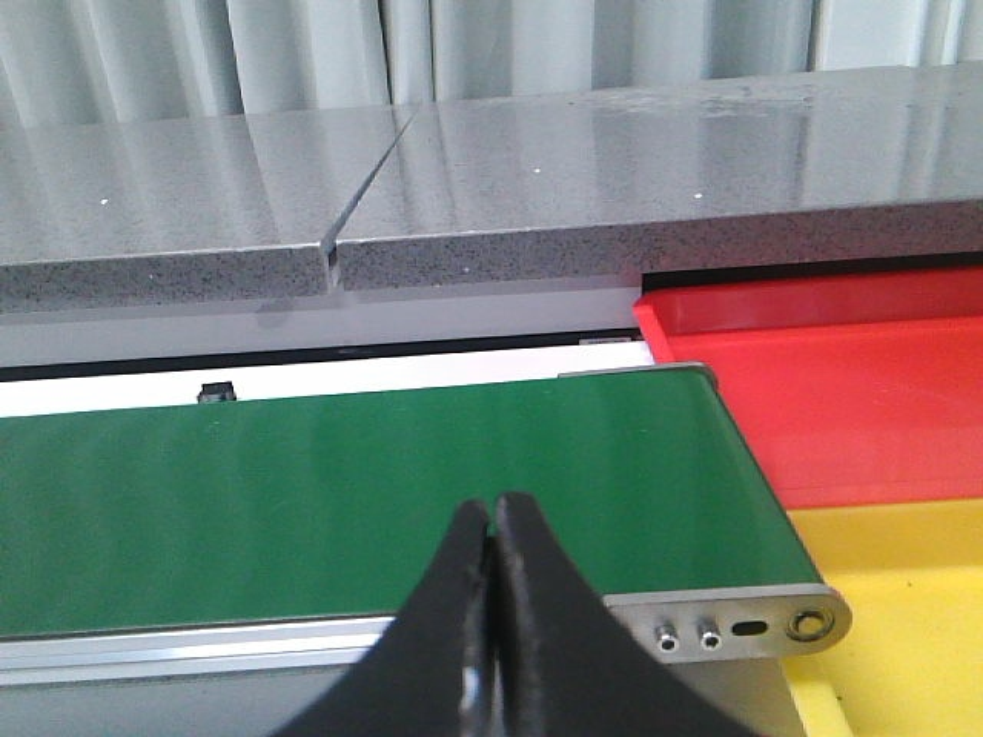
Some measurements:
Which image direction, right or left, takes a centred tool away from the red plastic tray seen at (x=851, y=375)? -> left
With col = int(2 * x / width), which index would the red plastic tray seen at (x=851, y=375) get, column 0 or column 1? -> column 1
